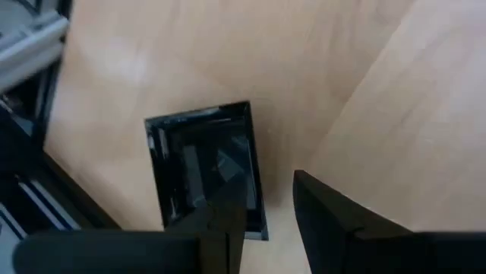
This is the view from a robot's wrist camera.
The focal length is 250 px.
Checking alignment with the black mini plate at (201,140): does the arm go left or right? left
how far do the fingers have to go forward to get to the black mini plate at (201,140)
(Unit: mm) 21 mm
